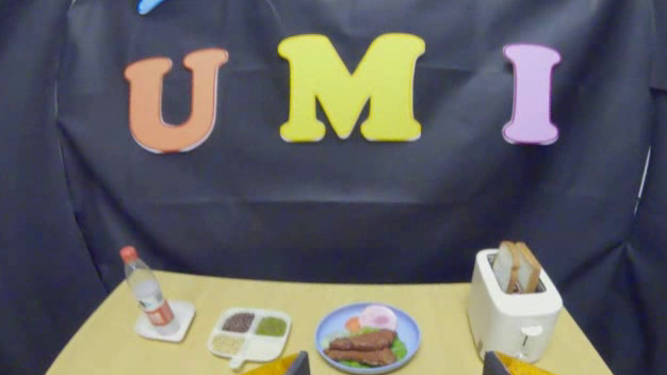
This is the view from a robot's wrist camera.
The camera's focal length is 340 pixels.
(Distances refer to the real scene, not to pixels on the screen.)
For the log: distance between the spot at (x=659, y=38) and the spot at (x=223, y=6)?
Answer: 126.9 centimeters
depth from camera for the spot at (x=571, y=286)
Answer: 84.1 centimeters
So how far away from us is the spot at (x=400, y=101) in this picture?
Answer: 81.7 centimeters
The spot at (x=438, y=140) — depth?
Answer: 82.6 centimeters
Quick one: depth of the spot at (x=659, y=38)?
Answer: 56.0 centimeters
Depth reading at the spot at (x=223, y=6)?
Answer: 80.4 centimeters
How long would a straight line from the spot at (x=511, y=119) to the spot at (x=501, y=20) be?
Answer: 32.3 centimeters
